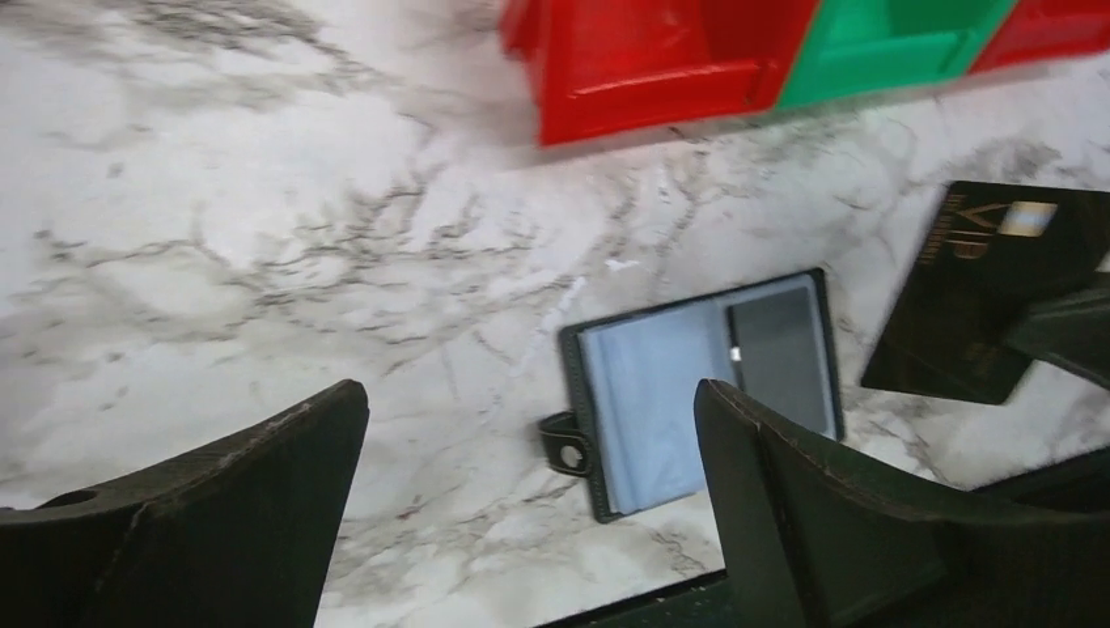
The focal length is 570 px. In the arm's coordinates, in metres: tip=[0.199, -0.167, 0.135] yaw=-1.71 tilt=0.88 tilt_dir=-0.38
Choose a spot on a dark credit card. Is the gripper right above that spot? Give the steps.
Dark credit card: at (1015, 247)
Spot straight below the gripper: (469, 354)
Offset right in the picture ≈ 0.148 m
Offset up in the picture ≈ 0.040 m
Picture right, in the arm's axes = (cos(yaw), sin(yaw)) = (cos(-1.71), sin(-1.71)) = (-0.139, -0.990)
Picture up, in the arm's axes = (-sin(yaw), cos(yaw)) = (0.990, -0.139)
Move = offset right * picture right + offset up * picture up = 0.148 * (-0.139, -0.990) + 0.040 * (0.990, -0.139) = (0.019, -0.152) m
Goal = tip + move = (0.199, -0.167) + (0.019, -0.152) = (0.218, -0.319) m
Length of the move = sqrt(0.019^2 + (-0.152)^2) = 0.153 m
Lined up (within 0.02 m)? 0.153 >= 0.02, so no
